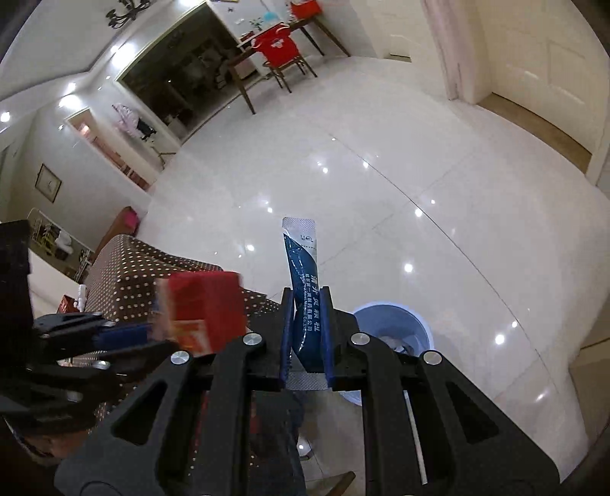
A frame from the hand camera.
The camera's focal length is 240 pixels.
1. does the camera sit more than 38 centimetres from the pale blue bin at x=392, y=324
yep
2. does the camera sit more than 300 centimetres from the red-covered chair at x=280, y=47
nope
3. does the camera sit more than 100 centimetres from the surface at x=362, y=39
yep
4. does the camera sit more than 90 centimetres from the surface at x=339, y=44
yep
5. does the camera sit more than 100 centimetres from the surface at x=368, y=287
nope
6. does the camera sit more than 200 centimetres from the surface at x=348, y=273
nope
